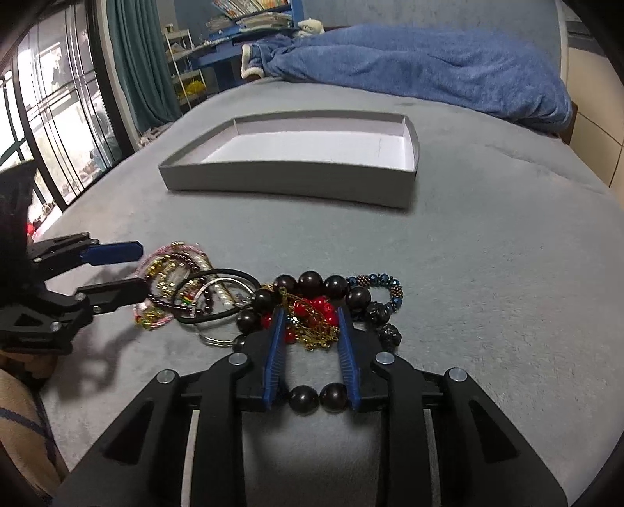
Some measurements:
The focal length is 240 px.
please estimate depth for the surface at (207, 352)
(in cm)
roughly 12.4 cm
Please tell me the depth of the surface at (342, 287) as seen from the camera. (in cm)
roughly 13.4 cm
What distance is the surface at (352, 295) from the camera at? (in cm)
roughly 13.0 cm
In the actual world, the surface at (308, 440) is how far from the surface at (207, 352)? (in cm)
roughly 7.5 cm
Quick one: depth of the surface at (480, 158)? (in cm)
roughly 27.0 cm
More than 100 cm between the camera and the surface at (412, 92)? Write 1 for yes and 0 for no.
0
